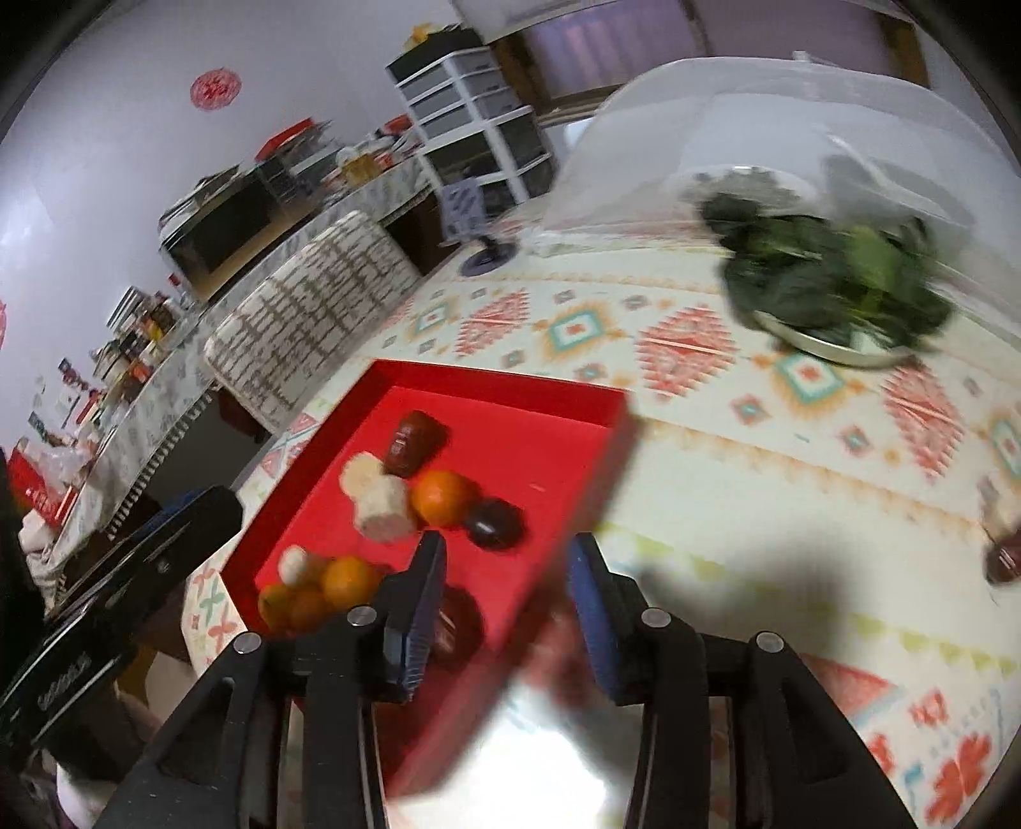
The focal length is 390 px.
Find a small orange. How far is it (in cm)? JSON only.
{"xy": [445, 496], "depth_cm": 21.2}
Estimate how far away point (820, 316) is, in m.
0.171
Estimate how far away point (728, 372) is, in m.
0.220
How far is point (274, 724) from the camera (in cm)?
5.0
